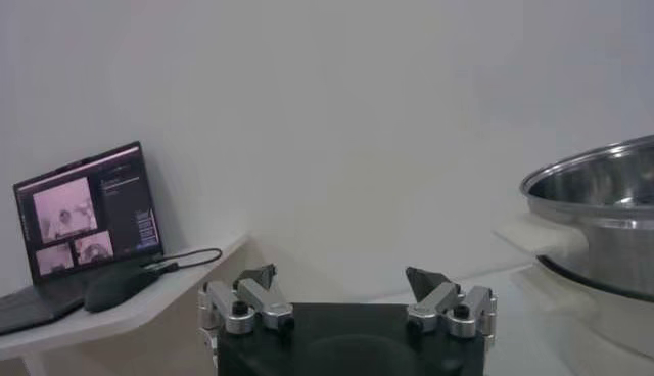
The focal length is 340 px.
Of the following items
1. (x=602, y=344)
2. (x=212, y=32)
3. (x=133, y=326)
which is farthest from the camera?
(x=212, y=32)

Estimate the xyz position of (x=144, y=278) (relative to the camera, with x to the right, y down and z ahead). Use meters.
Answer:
(-0.284, 0.137, 0.515)

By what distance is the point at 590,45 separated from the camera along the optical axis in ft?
1.946

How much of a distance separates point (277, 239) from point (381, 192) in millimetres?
247

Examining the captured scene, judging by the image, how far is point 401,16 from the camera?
2.097 feet

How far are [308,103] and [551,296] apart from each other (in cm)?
52.8

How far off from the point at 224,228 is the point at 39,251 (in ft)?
1.502

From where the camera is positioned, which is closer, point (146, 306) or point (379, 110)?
point (146, 306)

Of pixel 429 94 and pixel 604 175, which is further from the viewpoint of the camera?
pixel 429 94

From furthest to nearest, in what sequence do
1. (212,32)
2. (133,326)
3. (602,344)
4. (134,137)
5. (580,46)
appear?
(134,137) > (212,32) > (580,46) > (133,326) > (602,344)

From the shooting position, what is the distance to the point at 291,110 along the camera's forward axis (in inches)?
27.34

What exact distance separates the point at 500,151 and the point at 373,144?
0.242 m

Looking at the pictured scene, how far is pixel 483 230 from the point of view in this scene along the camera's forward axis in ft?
2.171

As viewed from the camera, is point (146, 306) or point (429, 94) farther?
point (429, 94)

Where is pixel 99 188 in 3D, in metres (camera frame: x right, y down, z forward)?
(-0.515, -0.003, 0.749)

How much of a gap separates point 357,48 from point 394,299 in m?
0.504

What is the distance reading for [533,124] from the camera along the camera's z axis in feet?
2.051

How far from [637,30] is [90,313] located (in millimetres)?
979

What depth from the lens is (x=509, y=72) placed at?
0.621m

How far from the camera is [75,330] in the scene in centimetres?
41.1

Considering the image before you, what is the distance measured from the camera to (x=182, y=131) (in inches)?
29.07

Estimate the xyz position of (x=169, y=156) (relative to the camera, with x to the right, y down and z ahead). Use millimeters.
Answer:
(-357, -73, 750)

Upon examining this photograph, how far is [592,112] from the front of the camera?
607 millimetres
